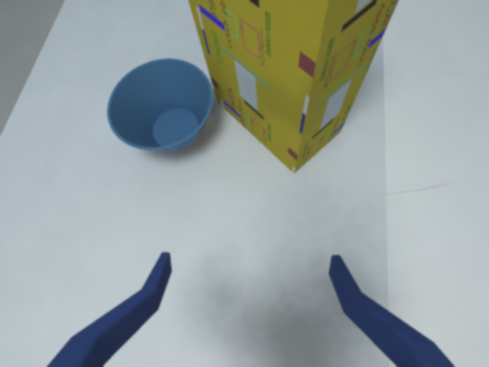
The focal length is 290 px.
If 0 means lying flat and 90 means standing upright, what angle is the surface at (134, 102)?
About 64 deg
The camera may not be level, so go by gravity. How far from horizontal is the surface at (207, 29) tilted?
About 90 deg
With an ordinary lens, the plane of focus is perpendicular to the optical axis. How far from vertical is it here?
About 69 deg
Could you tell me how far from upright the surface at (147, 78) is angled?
About 25 deg
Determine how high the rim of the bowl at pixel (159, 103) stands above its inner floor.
About 46 mm
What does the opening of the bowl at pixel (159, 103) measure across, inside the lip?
About 93 mm
